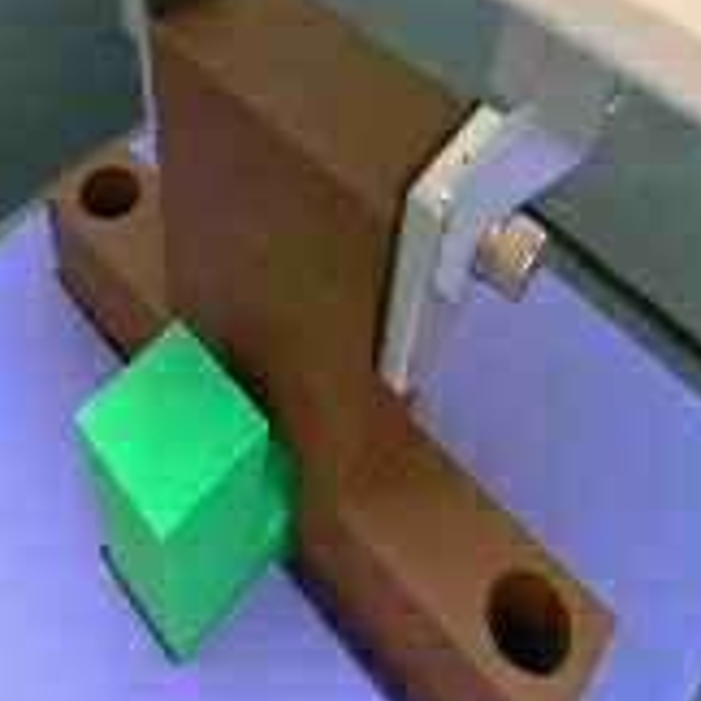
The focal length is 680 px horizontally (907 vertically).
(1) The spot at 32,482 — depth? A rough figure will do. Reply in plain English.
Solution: Close to 18 cm.
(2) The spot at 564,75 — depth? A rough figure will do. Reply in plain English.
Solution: Close to 9 cm.
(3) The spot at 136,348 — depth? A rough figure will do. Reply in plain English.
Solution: Close to 20 cm.
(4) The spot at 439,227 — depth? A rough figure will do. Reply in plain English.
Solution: Close to 11 cm.
